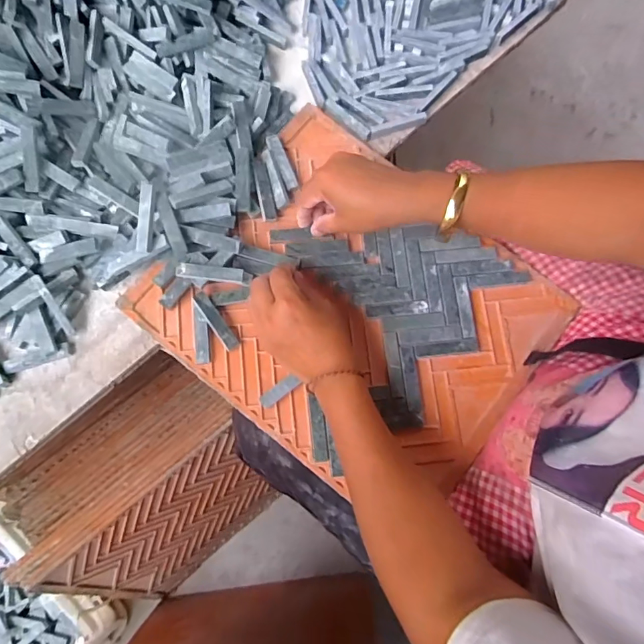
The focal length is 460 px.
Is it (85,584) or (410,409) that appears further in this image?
(85,584)

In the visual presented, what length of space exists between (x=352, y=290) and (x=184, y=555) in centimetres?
51.9

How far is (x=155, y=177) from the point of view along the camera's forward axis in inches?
18.41

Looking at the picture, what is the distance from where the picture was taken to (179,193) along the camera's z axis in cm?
44.1

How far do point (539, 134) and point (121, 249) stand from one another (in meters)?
0.890

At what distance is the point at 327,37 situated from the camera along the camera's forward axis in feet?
1.710

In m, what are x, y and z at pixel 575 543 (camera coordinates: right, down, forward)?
(0.142, 0.125, 0.261)

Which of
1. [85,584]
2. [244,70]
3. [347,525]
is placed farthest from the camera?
[85,584]

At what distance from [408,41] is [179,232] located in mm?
329

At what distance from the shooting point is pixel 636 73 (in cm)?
99.7

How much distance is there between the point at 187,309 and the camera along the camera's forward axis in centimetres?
45.0

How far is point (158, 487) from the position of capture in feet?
1.911

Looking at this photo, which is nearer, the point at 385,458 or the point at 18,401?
the point at 385,458

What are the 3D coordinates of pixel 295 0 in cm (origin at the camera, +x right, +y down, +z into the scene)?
(-3.1, -37.4, 53.9)

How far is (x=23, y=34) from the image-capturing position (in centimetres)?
46.5

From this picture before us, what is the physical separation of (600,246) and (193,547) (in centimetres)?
68.3

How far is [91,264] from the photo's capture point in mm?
464

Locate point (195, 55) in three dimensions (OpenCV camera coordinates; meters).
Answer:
(-0.134, -0.282, 0.492)

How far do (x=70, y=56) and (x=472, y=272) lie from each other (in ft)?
1.518

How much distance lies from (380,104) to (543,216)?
22.7 centimetres

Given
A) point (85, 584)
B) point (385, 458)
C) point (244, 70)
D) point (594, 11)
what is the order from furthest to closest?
1. point (594, 11)
2. point (85, 584)
3. point (244, 70)
4. point (385, 458)

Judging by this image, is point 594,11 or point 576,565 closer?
point 576,565

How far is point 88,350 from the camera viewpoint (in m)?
0.452
